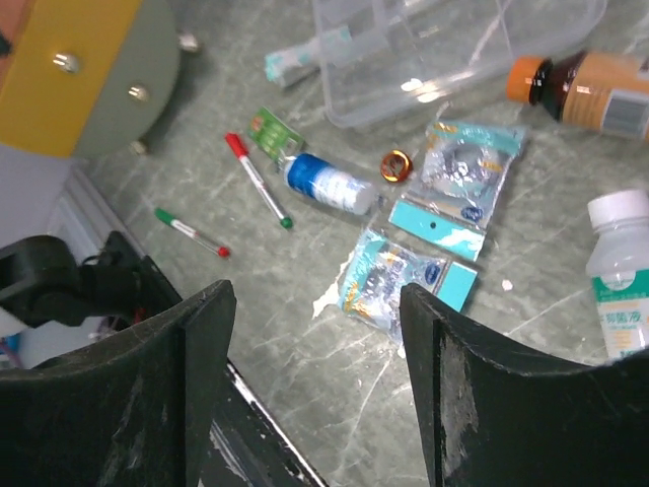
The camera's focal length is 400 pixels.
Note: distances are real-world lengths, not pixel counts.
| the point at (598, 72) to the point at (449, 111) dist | 10.9 cm |
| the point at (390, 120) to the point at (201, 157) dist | 24.9 cm |
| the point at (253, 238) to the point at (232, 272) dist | 4.4 cm |
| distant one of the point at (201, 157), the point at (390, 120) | the point at (201, 157) |
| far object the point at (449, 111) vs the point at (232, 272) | the point at (232, 272) |
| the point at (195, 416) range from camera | 10.6 cm |
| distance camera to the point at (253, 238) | 41.5 cm |
